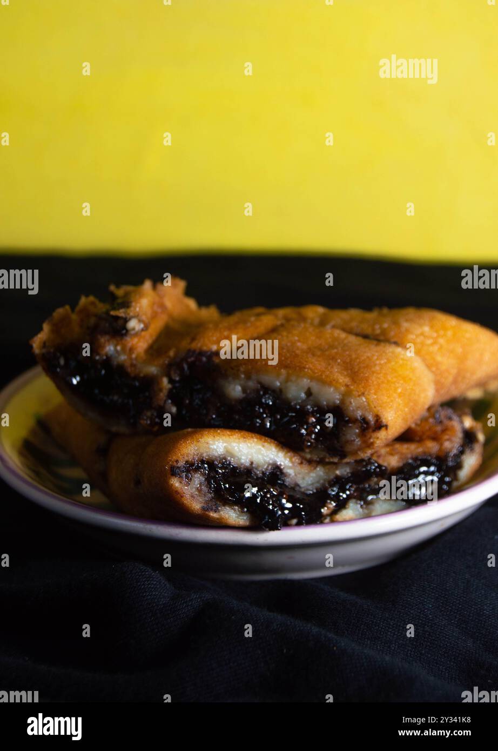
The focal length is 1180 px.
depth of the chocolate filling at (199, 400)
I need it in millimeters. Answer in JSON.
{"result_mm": 365}

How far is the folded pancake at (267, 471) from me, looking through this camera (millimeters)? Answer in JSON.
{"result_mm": 347}

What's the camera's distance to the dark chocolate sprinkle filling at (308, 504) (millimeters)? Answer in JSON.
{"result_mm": 347}

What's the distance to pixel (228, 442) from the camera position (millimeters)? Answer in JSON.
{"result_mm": 345}

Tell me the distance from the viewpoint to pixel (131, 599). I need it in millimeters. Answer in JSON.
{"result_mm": 331}

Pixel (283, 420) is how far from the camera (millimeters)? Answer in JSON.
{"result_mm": 353}

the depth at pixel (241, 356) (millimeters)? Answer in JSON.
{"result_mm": 361}

